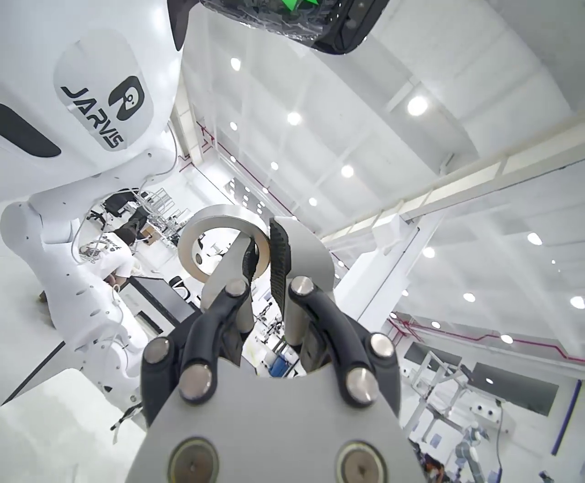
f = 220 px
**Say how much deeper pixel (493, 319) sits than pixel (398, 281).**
0.61 meters

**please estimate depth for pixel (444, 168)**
3.11 meters

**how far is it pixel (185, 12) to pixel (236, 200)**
7.27 meters

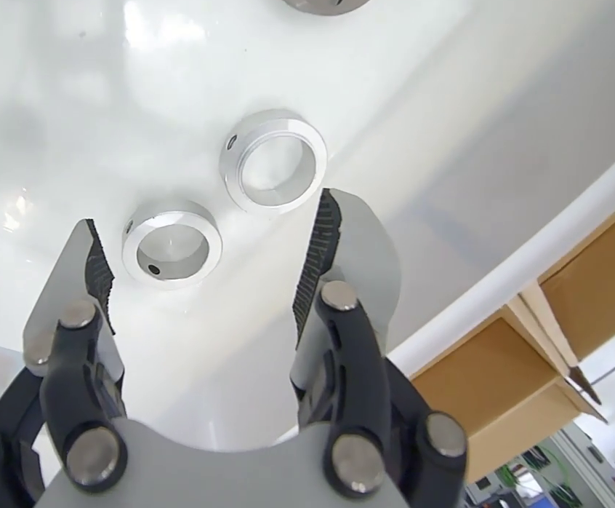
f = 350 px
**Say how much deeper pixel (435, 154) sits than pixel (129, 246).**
0.05 meters

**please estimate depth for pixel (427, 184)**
0.22 meters

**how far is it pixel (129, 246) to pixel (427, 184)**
0.17 meters

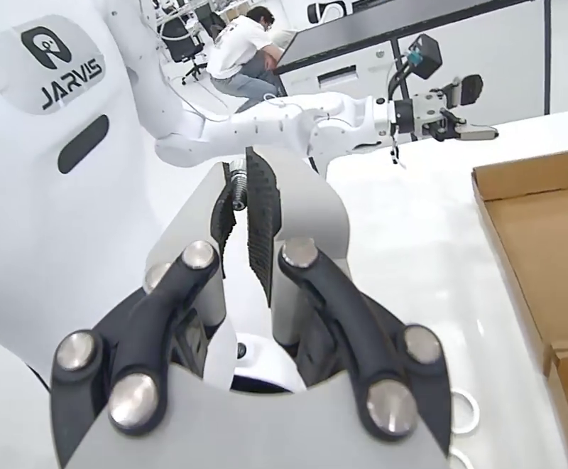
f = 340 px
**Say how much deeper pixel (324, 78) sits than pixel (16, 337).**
0.70 meters

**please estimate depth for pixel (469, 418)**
0.42 meters

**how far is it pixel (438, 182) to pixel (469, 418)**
0.42 meters

